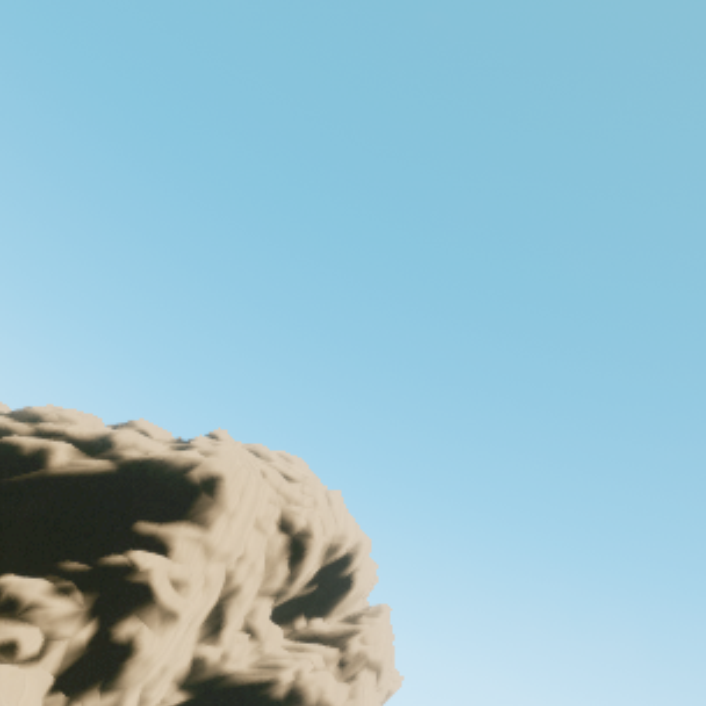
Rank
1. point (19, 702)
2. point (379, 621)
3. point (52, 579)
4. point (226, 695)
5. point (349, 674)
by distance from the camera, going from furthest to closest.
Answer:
point (379, 621)
point (349, 674)
point (226, 695)
point (52, 579)
point (19, 702)

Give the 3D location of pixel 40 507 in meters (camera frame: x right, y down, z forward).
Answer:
(-14.02, 7.03, 32.43)

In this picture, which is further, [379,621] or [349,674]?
[379,621]

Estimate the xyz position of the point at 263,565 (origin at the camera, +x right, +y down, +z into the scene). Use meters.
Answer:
(-4.89, 11.43, 38.65)

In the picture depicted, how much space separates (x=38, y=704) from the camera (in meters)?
27.0

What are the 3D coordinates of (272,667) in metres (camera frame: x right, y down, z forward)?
(-4.33, 16.59, 37.82)

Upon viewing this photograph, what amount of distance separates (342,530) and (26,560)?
1881 centimetres

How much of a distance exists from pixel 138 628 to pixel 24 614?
4.82m

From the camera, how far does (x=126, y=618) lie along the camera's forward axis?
1216 inches

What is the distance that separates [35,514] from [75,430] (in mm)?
5187

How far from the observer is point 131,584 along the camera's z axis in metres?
31.3

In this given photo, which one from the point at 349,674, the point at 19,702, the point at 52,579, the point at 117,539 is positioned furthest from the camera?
the point at 349,674

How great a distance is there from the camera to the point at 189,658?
115ft

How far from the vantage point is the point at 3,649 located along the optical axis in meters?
27.1

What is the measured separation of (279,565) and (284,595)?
295 centimetres

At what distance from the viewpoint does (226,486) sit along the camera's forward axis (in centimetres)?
3605

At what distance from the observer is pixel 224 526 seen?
35757 mm

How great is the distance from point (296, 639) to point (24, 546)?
1779cm

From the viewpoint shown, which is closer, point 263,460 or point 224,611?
point 224,611

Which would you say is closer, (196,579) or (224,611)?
(196,579)

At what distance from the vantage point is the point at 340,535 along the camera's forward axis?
143 ft

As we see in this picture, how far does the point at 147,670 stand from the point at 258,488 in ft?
35.2

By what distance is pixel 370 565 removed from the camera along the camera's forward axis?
4807 centimetres
